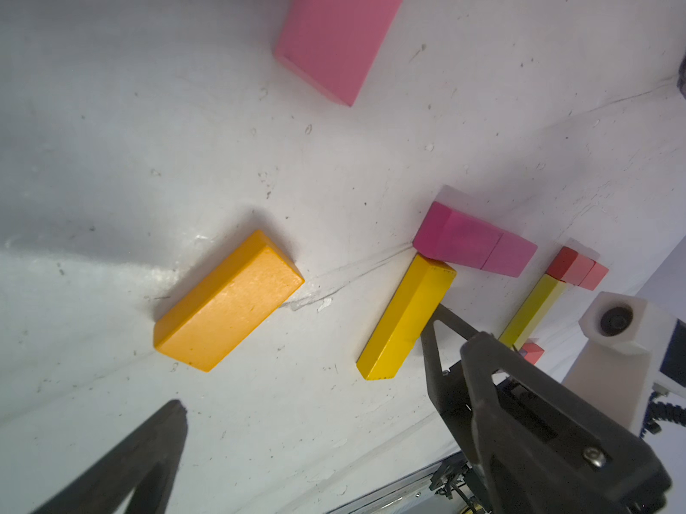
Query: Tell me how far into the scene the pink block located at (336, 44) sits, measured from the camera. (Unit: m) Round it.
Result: about 0.09 metres
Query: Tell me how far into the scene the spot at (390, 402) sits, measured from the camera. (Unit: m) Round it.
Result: about 0.27 metres
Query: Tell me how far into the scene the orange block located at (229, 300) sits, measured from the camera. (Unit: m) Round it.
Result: about 0.12 metres
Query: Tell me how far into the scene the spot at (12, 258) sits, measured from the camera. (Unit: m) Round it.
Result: about 0.09 metres
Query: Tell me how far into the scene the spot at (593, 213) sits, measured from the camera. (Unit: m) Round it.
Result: about 0.29 metres
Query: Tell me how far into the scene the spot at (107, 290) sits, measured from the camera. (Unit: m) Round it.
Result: about 0.11 metres
